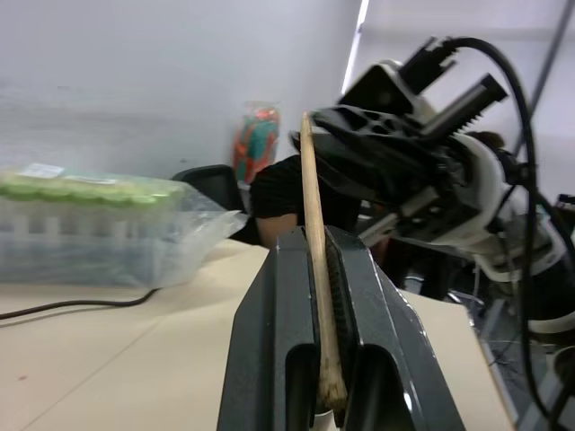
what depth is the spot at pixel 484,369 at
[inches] 18.9
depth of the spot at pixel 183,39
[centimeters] 85.3
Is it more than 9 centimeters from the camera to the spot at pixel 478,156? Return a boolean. true
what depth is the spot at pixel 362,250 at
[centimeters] 7.8
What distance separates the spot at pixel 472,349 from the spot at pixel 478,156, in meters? 0.447
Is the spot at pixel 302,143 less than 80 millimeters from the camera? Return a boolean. false
